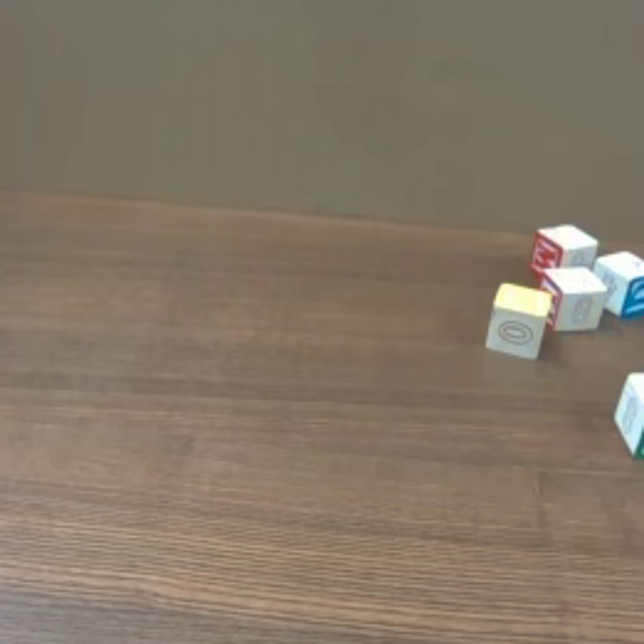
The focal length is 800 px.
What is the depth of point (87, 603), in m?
0.30
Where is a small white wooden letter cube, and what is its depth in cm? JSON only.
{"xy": [521, 307], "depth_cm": 45.7}
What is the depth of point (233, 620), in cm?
29.4
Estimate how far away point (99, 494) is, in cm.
34.6
